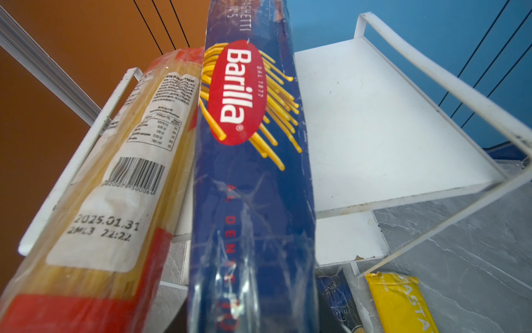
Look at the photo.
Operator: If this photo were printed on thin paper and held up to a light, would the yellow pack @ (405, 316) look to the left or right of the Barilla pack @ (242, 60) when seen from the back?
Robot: left
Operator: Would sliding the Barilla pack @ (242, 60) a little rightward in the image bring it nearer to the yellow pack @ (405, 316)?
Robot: yes
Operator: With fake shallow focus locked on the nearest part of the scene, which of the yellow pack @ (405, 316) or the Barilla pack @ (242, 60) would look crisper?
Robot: the Barilla pack
